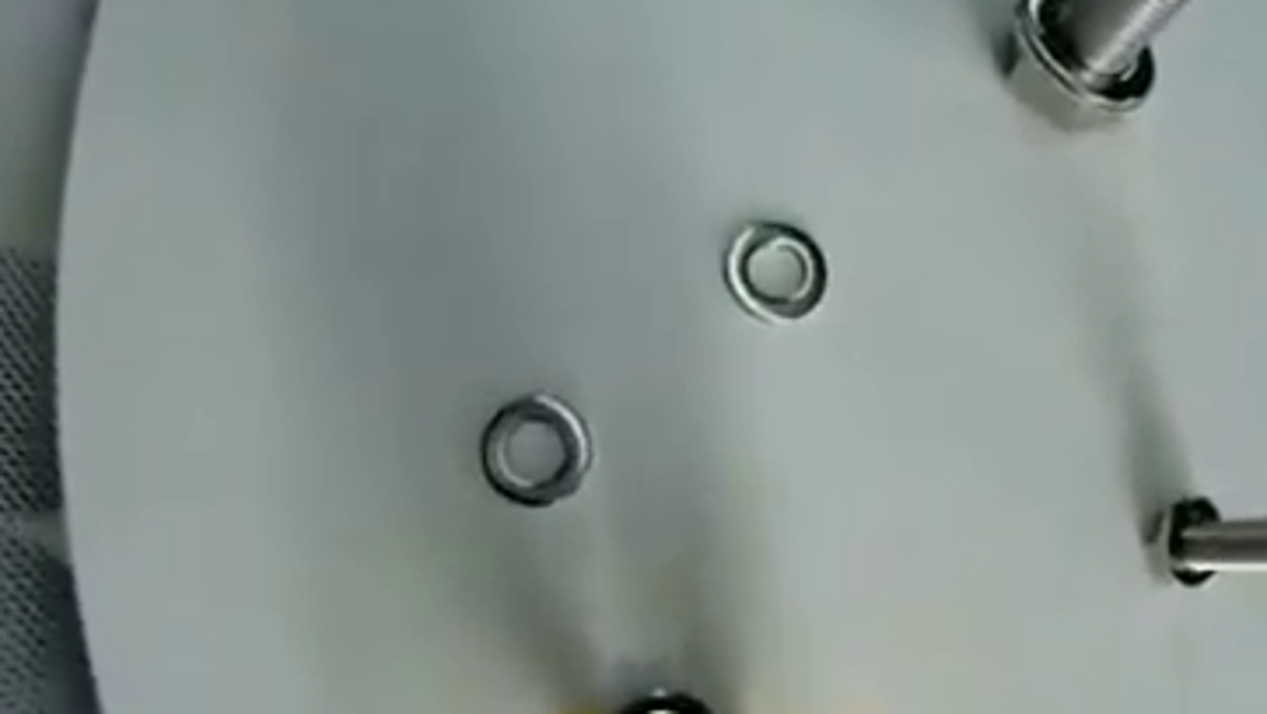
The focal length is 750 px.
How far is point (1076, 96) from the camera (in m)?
0.124
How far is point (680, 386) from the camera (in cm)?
12.8
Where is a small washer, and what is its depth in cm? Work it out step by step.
Pixel: (775, 264)
Opposite edges: (726, 271), (827, 271)
Size in pixels = 827 − 726 = 101 px
True size ≈ 1.9 cm
Depth = focal length × true size / size in pixels = 750 × 1.9 / 101 = 14.1 cm
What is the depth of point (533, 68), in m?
0.139
